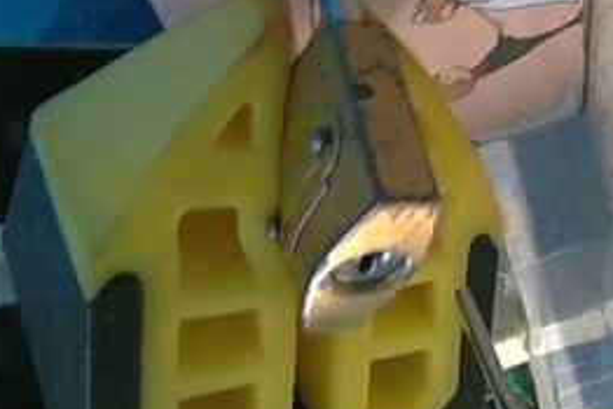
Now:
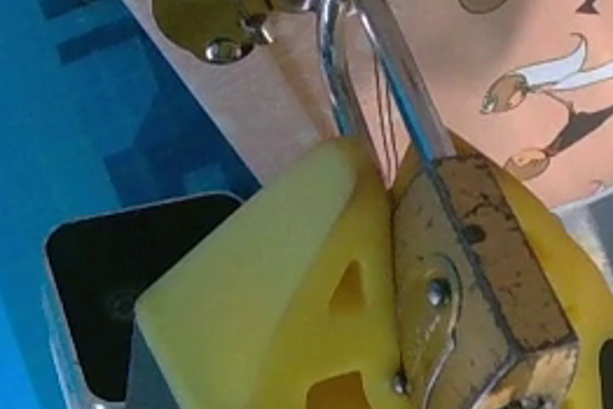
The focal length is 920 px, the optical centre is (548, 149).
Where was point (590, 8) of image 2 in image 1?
moved
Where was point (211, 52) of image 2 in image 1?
moved
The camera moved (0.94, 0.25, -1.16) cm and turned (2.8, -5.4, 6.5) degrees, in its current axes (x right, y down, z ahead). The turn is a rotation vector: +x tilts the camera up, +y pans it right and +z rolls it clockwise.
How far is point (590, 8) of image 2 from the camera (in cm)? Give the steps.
Same point in image 1: it moved, so can't triangulate
Depth by eye ~ 17.7 cm
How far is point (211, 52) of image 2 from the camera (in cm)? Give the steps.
Same point in image 1: it moved, so can't triangulate
Depth by eye ~ 14.3 cm
